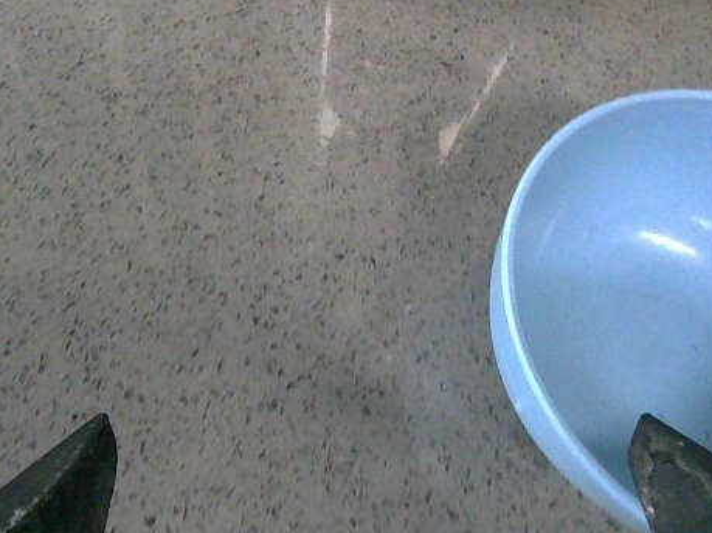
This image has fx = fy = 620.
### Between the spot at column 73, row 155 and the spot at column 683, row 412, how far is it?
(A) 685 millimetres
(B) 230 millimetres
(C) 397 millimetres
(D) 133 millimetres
B

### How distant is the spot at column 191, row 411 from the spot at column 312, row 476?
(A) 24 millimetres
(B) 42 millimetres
B

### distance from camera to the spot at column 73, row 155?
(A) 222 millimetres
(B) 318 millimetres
A

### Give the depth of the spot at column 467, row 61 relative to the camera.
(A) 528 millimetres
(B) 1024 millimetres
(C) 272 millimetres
C

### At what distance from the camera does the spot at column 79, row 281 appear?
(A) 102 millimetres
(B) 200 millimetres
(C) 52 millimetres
B

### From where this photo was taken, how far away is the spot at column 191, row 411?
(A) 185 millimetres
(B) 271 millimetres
A

